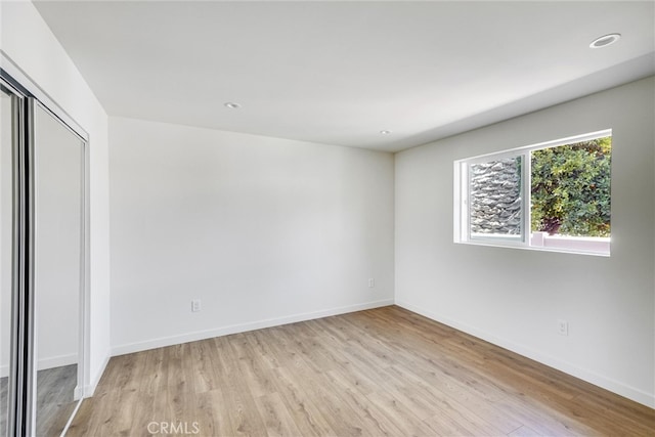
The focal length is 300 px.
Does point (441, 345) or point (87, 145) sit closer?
point (87, 145)

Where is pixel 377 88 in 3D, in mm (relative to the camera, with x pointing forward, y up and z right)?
(2283, 1001, 382)

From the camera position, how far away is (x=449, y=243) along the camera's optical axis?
3639mm

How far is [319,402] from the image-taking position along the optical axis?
2.14 m

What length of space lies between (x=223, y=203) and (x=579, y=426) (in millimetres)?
3473

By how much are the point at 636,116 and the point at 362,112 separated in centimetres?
202

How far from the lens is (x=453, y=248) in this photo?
3.59 metres

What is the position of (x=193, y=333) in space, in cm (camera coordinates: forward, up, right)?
(320, -124, -144)

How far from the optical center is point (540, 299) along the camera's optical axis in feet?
8.90

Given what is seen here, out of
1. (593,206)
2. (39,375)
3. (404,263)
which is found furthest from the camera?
(404,263)

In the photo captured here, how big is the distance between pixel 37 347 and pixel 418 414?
2243mm

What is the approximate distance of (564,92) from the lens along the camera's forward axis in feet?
7.63

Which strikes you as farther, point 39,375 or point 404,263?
point 404,263

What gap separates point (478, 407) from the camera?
2.07 meters

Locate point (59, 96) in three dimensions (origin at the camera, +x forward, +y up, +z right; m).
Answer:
(1.66, 0.68, -1.50)

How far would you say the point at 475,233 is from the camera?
3559 millimetres

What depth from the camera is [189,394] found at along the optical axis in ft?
7.34

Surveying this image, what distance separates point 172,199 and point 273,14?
7.44ft

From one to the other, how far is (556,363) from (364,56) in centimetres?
298

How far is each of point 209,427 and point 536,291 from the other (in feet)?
9.51

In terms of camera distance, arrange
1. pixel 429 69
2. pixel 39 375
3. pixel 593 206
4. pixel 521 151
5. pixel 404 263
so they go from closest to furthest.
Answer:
pixel 39 375 < pixel 429 69 < pixel 593 206 < pixel 521 151 < pixel 404 263

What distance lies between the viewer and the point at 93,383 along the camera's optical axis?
2.27 m
